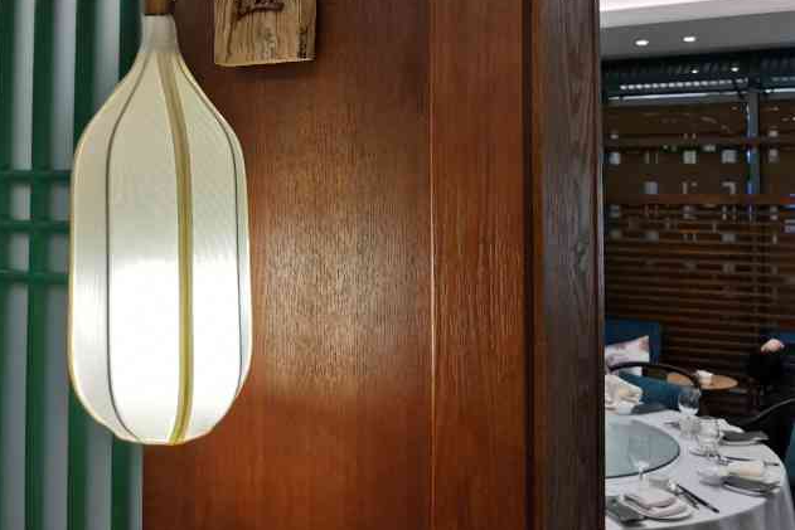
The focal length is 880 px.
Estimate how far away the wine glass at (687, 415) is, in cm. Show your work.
Edges: (689, 386), (688, 438)
True size ≈ 19.0 cm
Size in pixels = √((689 − 688)² + (438 − 386)²) = 52 px
Depth = focal length × true size / size in pixels = 880 × 19.0 / 52 = 321.5 cm
